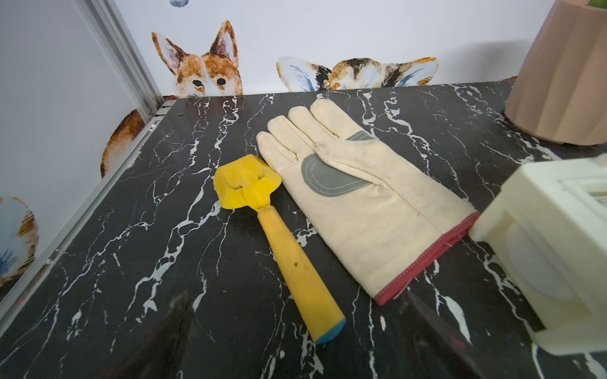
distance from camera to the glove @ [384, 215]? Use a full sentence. The estimated depth of the glove @ [384, 215] from the camera is 0.203 meters.
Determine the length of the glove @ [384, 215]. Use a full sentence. The physical length of the glove @ [384, 215] comes to roughly 0.242 meters.
